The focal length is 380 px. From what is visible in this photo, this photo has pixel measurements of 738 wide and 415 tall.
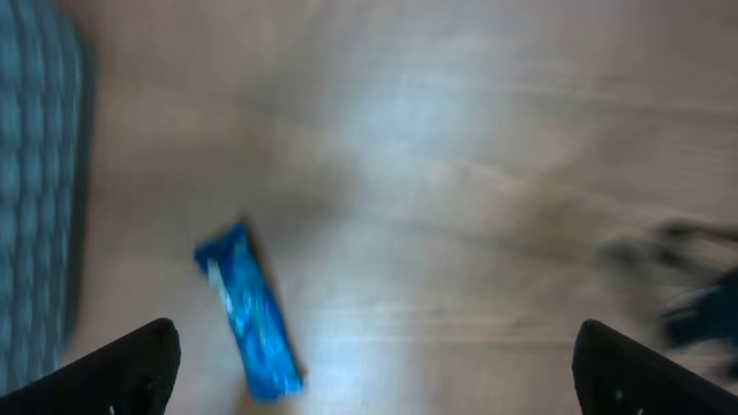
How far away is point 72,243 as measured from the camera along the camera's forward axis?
1.133 feet

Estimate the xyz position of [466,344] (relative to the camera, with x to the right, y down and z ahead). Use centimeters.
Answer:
(10.9, 15.3, 42.4)

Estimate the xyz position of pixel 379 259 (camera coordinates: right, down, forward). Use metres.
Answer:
(0.010, 0.053, 0.390)

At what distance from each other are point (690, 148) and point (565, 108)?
0.156 meters

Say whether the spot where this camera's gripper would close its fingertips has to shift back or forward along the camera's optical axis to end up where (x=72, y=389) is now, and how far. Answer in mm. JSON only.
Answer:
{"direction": "back", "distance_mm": 33}

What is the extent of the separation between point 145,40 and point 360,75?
0.618 feet

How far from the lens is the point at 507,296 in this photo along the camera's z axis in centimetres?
41.6

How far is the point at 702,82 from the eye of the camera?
15.25 inches

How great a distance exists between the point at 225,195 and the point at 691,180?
0.498 meters

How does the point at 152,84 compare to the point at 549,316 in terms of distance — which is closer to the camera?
the point at 152,84

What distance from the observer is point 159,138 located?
0.341 metres

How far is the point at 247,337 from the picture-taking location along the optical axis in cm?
35.7

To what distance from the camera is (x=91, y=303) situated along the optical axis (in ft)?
1.210

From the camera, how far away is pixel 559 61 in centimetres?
36.5

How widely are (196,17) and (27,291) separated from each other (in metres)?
0.260

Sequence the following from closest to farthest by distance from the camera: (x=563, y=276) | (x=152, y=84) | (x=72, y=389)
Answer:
(x=72, y=389) < (x=152, y=84) < (x=563, y=276)

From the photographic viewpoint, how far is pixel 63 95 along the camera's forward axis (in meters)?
0.285

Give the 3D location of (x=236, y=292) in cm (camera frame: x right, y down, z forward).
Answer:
(-12.4, 7.7, 34.7)

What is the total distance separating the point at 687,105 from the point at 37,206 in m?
0.607

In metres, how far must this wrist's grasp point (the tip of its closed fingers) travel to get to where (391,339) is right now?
0.337

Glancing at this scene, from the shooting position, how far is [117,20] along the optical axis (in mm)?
316

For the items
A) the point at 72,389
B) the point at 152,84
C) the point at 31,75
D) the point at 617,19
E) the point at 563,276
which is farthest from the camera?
the point at 563,276

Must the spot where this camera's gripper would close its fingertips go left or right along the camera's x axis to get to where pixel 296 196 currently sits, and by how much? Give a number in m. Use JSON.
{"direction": "left", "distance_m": 0.071}

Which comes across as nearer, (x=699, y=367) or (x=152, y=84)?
(x=152, y=84)

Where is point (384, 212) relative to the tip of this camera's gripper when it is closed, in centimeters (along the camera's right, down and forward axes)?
(1.5, -3.0, 28.4)

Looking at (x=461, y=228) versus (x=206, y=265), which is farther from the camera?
(x=461, y=228)

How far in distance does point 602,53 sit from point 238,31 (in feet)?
1.147
